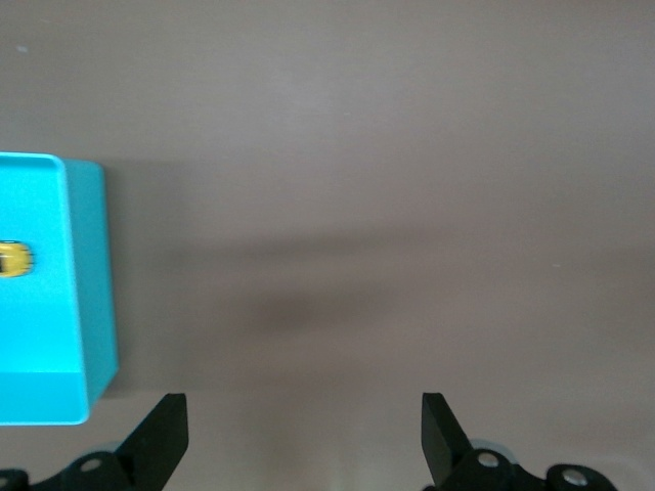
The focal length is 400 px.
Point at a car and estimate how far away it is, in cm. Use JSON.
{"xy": [13, 258], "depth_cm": 51.6}
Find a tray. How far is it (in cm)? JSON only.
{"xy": [88, 285], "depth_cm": 47.2}
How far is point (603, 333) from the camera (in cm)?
61.3
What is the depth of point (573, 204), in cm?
56.0
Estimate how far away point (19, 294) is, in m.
0.540
